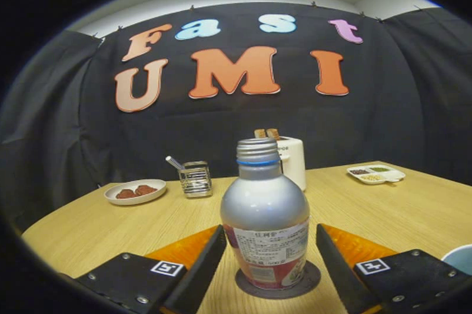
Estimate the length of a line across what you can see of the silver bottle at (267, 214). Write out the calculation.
Actual size ≈ 5.7 cm
Endpoints: (220, 214), (309, 214)
Apparent size = 309 - 220 = 89 px
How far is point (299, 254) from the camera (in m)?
0.122
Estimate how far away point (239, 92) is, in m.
0.606
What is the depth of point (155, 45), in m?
0.541
